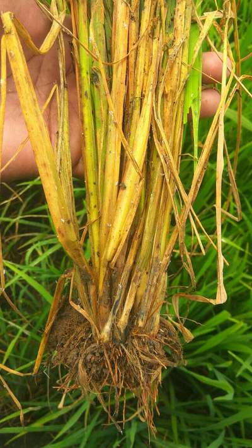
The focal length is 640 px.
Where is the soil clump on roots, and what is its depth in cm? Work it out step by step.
Location: (113, 361)
Edge pixels: (48, 342), (160, 375)
Apparent span = sqrt((160 - 48)**2 + (375 - 342)**2) = 117 px
Real span ~ 7.0 cm
Distance = focal length * real span / apparent span = 640 * 7.0 / 117 = 38.3 cm
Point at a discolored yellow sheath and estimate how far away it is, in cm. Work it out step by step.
Location: (130, 171)
Edge pixels: (109, 260), (157, 39)
Apparent span = sqrt((157 - 109)**2 + (260 - 39)**2) = 226 px
Real span ~ 12.6 cm
Distance = focal length * real span / apparent span = 640 * 12.6 / 226 = 35.7 cm
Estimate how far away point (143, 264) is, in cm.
37.3
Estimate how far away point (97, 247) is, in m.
0.369
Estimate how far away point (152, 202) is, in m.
0.366
